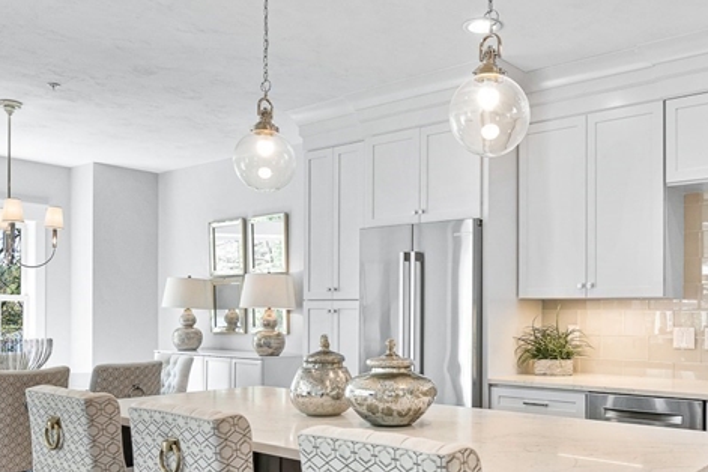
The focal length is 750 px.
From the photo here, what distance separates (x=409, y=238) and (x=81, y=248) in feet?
13.8

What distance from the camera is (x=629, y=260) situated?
391 centimetres

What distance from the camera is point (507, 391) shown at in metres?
3.99

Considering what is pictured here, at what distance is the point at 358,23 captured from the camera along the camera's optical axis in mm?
3726

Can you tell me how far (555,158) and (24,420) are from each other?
341cm

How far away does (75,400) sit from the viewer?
2509mm

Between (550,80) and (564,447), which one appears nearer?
(564,447)

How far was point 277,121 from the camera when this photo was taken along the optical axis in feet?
18.9

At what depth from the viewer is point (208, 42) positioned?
13.5 feet

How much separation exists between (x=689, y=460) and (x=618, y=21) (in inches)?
94.1

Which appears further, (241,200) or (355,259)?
(241,200)

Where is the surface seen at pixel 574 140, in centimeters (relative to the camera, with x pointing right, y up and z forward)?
(126, 54, 420)

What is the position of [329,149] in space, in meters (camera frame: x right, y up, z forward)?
(-0.14, 0.57, 5.24)

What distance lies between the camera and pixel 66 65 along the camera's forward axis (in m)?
4.61

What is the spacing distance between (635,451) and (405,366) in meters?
0.72

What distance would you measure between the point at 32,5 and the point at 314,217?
2.15 metres

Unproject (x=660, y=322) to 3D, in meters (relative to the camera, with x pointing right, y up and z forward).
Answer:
(1.75, -0.49, 4.06)

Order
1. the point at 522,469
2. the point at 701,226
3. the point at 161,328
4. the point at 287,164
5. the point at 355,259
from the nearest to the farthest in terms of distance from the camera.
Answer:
the point at 522,469, the point at 287,164, the point at 701,226, the point at 355,259, the point at 161,328

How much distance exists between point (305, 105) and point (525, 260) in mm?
1867

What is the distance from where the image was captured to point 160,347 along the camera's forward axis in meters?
7.82

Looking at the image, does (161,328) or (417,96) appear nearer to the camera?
(417,96)

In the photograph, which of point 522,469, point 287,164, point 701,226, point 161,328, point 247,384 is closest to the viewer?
point 522,469

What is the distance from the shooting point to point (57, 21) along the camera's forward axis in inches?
155
